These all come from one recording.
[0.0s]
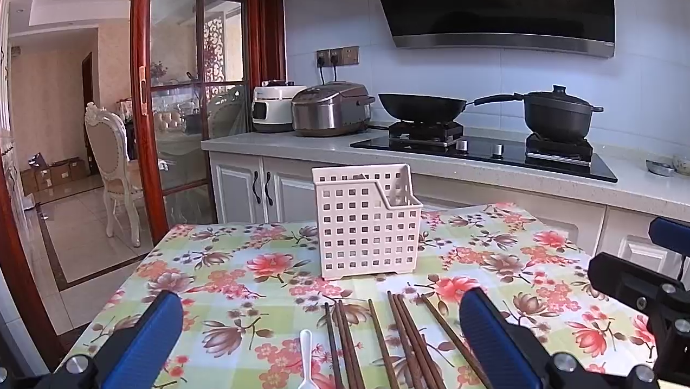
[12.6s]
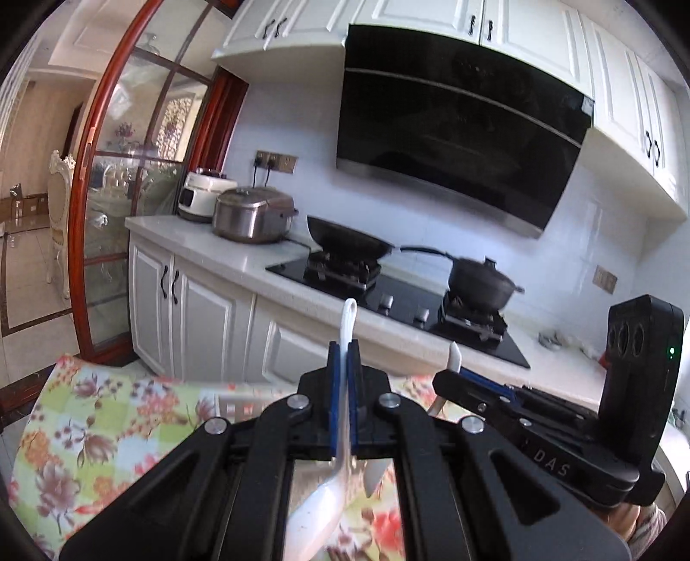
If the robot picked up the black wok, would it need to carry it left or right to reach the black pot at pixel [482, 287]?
right
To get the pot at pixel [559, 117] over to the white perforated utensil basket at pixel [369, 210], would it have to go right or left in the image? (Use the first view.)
left
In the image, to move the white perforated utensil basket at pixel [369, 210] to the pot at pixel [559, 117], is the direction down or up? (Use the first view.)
up
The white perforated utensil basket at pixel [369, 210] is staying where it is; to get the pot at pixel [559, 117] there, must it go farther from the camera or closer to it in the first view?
closer
